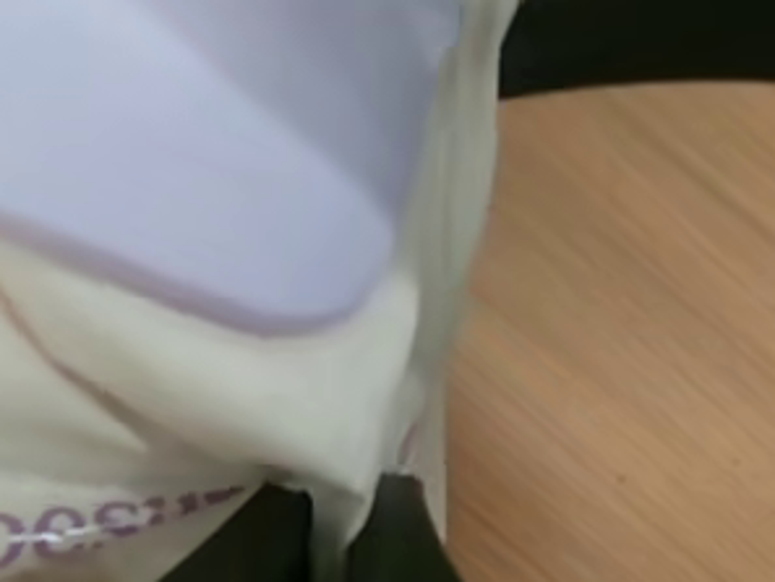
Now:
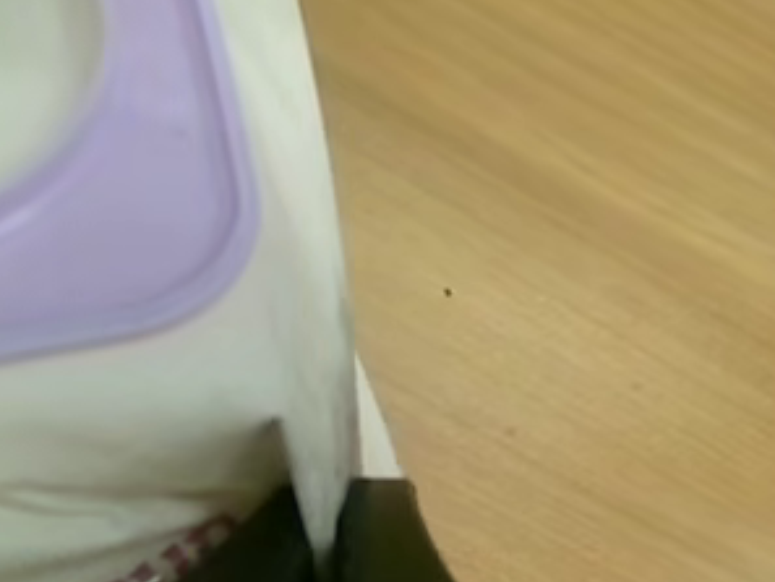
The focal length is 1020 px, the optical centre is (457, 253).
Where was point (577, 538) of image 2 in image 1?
out of view
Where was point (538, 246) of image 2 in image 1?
[661, 315]
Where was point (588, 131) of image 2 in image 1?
[713, 221]
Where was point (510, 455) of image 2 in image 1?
[618, 499]
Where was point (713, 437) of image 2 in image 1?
out of view
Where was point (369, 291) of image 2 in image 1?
[510, 322]
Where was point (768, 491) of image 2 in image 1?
out of view
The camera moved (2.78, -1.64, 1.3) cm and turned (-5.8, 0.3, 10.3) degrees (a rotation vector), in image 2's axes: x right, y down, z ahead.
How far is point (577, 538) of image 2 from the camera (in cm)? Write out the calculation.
Match in image 1: out of view, so can't triangulate
Depth ~ 19.2 cm
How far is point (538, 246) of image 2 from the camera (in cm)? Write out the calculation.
Match in image 1: (661, 315)
Lens distortion: small
Corrected for the turn = (661, 315) rotated by (5.8, -0.3, -10.3) degrees = (654, 175)
Parallax in x = 654 - 538 = 116 px
Pixels from centre = 654 - 457 = 197 px
Depth = (focal length * move right - pixels from centre * move ahead) / parallax = (1020 * 2.78 - 197 * 1.3) / 116 = (2835.6 - 256.1) / 116 = 2579.5 / 116 = 22.2 cm
